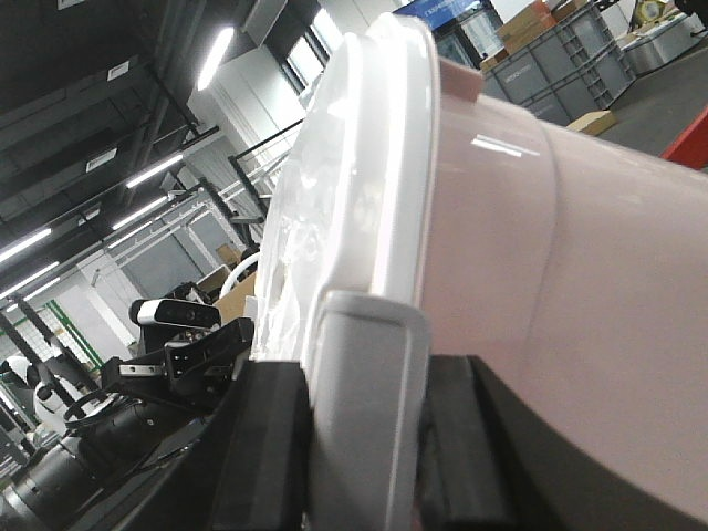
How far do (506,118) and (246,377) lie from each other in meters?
0.091

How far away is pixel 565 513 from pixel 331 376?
42mm

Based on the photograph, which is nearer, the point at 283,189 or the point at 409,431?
the point at 409,431

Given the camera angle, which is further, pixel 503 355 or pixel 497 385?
pixel 503 355

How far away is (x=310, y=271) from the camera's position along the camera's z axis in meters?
0.143

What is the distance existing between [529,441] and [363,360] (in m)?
0.029

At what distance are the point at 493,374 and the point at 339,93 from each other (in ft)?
0.263

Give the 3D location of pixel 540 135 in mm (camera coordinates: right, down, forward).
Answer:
(47, -28, 139)

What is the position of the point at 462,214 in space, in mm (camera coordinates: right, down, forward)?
(23, -7, 116)

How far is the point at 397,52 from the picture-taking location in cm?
11.9

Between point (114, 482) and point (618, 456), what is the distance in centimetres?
44.1

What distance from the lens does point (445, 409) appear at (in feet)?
0.292

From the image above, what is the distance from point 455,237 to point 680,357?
0.069 meters

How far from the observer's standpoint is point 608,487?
0.069 meters

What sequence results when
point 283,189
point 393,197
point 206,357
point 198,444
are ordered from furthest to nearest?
point 206,357, point 283,189, point 393,197, point 198,444

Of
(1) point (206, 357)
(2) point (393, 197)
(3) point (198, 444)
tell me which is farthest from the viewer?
(1) point (206, 357)

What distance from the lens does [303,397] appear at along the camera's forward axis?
9.5 cm

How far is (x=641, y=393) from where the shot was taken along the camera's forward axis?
13.2cm

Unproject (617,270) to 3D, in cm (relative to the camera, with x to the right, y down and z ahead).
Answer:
(6.2, 0.6, 12.9)

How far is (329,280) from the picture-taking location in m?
0.106

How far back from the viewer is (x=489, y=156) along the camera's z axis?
0.408ft

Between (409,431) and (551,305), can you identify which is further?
(551,305)

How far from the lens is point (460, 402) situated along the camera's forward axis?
3.55 inches
